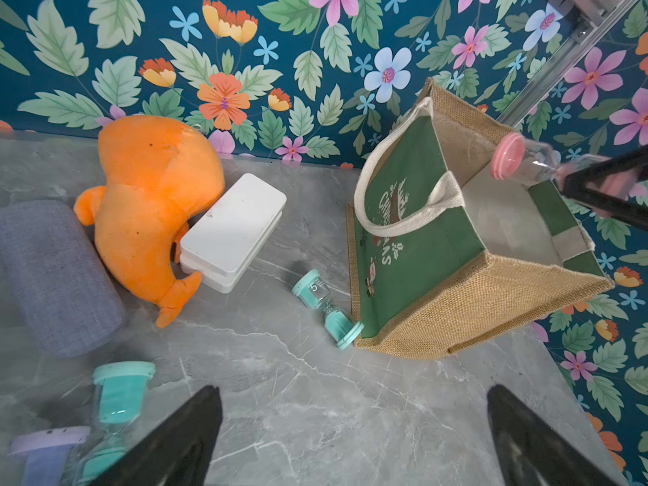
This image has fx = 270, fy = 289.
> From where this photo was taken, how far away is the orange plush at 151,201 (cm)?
28.4 centimeters
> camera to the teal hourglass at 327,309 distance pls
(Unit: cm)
36.6 centimeters
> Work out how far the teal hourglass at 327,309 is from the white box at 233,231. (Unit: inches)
5.9 inches
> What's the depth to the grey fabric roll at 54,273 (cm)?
24.0 centimeters
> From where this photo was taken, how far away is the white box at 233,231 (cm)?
32.4 centimeters
